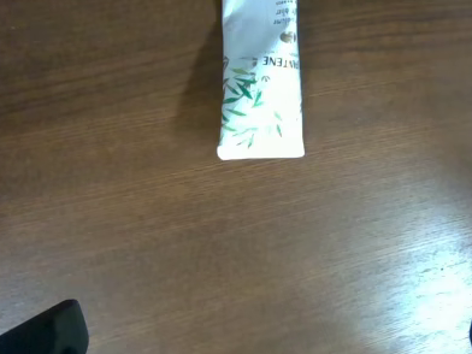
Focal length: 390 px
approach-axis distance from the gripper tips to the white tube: 8 inches.
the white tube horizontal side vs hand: Left.
